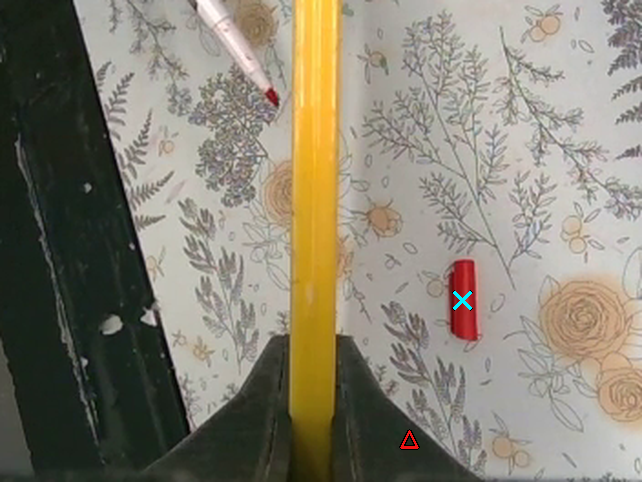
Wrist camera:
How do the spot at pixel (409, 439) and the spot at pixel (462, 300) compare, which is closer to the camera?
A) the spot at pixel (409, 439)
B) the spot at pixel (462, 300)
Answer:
A)
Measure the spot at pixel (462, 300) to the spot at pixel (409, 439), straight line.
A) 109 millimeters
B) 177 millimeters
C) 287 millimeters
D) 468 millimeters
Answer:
C)
